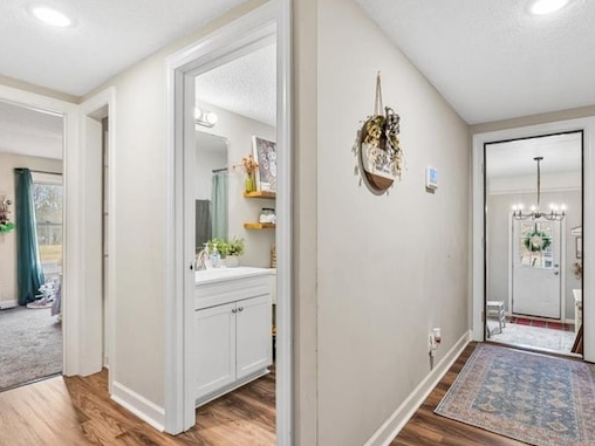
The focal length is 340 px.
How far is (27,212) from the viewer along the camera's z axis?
5932 mm

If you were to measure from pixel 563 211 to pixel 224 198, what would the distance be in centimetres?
550

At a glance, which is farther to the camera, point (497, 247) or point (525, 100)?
point (497, 247)

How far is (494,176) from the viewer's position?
5.87 m

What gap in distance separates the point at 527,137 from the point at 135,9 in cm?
341

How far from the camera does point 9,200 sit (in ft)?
19.0

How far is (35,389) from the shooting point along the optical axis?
8.88 feet

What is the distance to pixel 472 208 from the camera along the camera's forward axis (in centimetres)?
352

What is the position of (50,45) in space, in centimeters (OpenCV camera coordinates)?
(-145, -105, 219)

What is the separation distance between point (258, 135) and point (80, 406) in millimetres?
2599

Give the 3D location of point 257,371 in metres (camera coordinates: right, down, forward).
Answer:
(-0.31, 1.19, 2.76)

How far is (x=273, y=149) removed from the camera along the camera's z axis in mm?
3482

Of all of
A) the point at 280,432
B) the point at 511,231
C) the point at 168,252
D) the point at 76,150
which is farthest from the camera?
the point at 511,231

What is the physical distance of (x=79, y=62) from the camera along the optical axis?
7.83 ft

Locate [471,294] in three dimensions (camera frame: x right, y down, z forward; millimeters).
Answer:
(1846, 757, 3489)

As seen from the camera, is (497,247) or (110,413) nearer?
(110,413)

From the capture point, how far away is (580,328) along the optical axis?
126 inches

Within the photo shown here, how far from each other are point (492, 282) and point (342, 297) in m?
5.65

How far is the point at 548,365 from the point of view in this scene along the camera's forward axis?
2.79 metres

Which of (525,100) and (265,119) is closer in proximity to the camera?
(525,100)

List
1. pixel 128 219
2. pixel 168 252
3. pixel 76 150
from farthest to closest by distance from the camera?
pixel 76 150
pixel 128 219
pixel 168 252

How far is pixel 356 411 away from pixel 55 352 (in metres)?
3.25

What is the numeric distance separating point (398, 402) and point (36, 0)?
112 inches
